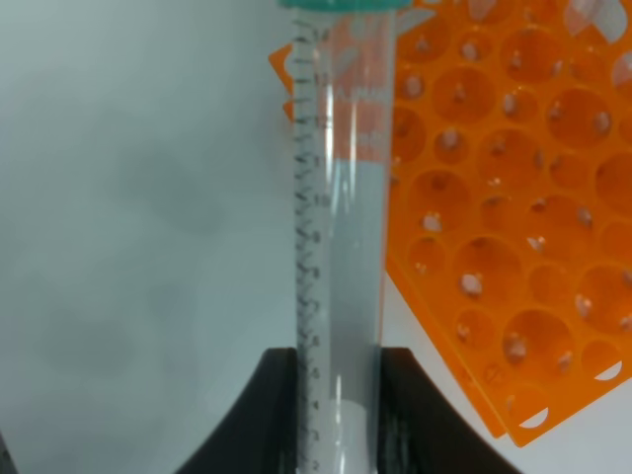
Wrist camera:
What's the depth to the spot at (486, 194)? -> ~29.0 centimeters
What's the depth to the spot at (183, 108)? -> ~34.2 centimeters
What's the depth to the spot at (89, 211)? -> ~32.9 centimeters
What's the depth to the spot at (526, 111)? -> ~30.3 centimeters
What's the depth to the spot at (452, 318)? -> ~27.4 centimeters
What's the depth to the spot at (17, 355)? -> ~31.3 centimeters
